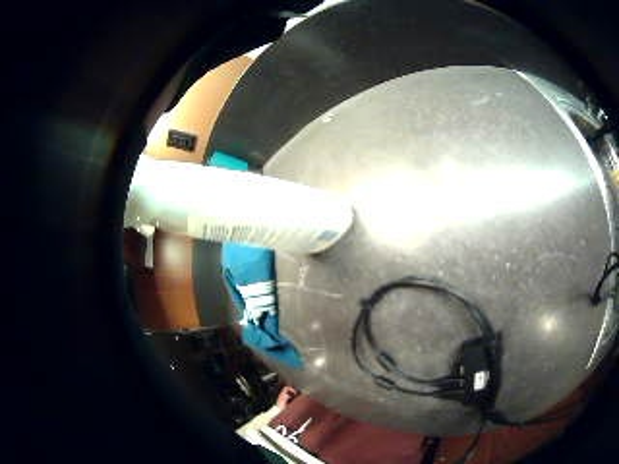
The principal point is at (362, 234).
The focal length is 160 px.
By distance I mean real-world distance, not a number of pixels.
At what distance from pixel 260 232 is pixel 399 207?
140 mm

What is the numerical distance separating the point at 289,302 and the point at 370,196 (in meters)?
0.241

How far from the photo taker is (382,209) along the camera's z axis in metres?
0.179

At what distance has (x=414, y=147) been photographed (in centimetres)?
16.3

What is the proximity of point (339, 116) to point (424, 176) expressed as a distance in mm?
218

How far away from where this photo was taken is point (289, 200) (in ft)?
0.419

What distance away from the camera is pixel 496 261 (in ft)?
0.352

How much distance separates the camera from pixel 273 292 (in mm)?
277

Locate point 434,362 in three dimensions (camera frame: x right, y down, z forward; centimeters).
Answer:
(7.6, 13.6, 11.9)

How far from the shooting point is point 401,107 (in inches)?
7.01

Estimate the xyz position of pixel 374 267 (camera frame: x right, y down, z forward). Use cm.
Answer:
(1.3, 3.8, 17.6)

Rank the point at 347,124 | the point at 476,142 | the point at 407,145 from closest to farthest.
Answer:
1. the point at 476,142
2. the point at 407,145
3. the point at 347,124

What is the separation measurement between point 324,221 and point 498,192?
0.586ft

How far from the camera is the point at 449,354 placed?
4.42 inches

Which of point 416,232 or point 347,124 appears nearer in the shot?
point 416,232

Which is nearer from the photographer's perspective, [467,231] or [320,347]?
[467,231]

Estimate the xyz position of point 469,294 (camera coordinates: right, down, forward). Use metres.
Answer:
(0.097, 0.056, 0.117)

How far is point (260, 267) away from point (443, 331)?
0.324m

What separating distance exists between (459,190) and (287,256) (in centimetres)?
28.8

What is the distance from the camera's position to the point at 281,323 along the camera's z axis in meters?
0.277

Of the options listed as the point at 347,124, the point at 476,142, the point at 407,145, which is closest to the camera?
the point at 476,142

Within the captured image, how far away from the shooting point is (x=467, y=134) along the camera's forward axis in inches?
5.05

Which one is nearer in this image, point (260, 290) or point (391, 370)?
point (391, 370)
